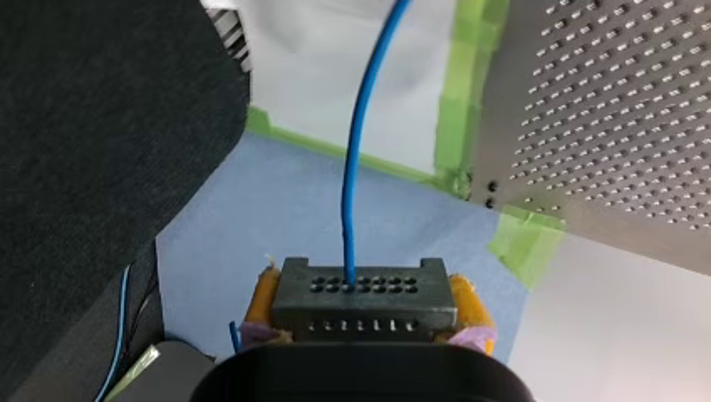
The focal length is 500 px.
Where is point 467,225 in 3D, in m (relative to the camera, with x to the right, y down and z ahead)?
(0.168, 0.015, 0.773)

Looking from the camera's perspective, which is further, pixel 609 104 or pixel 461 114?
pixel 461 114

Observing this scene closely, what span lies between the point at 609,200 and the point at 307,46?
0.365m

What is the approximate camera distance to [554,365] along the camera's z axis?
0.939 meters

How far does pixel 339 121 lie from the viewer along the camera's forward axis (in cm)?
63.1

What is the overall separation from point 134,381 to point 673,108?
95.9 cm

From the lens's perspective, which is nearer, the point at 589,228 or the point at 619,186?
the point at 619,186

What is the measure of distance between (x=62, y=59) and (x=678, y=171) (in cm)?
58.0

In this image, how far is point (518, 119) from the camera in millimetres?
502

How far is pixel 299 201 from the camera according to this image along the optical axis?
32.34 inches

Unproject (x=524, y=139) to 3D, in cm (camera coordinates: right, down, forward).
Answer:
(17.0, -7.7, 51.8)

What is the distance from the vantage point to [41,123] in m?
0.461

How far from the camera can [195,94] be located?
595 millimetres

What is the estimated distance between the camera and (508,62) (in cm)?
46.0

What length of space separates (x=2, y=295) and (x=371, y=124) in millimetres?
409

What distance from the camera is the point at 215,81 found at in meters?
0.619

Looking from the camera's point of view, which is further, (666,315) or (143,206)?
(666,315)

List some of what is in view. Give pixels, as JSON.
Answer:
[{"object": "blue cable", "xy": [356, 133]}, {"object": "black connector", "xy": [361, 293]}]
